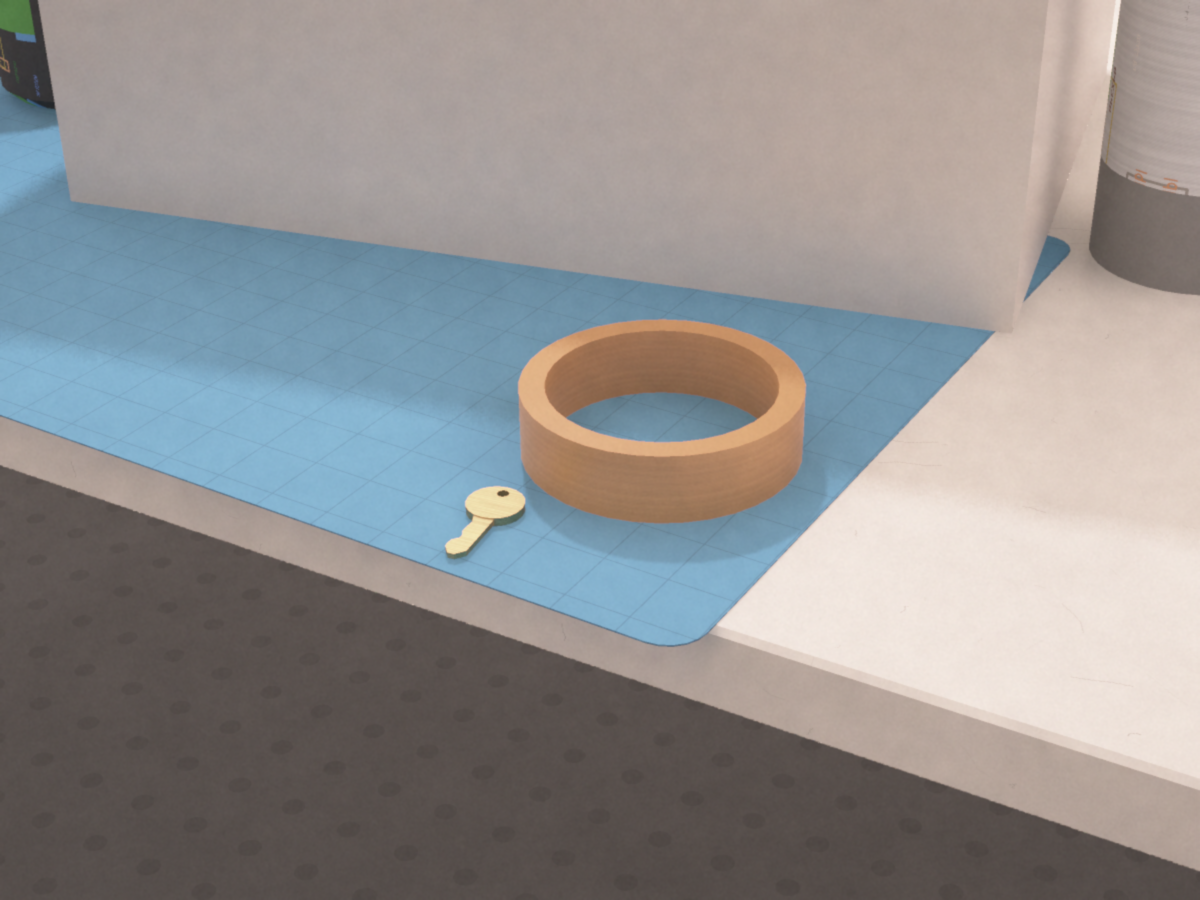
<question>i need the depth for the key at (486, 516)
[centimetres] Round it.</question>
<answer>58 centimetres</answer>
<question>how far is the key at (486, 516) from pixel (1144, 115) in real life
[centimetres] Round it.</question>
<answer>30 centimetres</answer>
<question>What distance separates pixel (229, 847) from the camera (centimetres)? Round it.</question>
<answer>136 centimetres</answer>
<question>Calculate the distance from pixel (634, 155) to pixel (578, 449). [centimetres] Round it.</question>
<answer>17 centimetres</answer>
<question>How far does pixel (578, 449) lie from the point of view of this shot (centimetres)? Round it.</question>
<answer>58 centimetres</answer>
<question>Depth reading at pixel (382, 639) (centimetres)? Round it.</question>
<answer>157 centimetres</answer>
